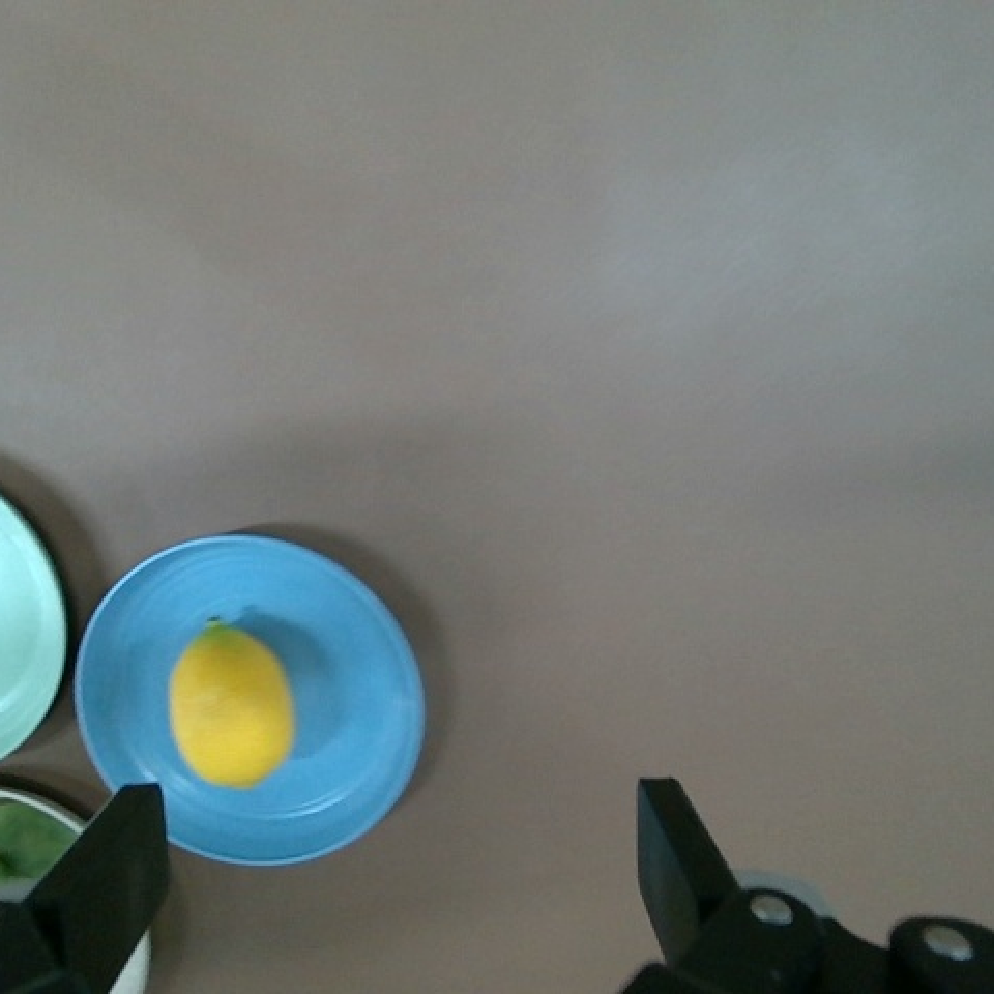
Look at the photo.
width across the lemon: 6.3 cm
range to the lemon: 41.2 cm
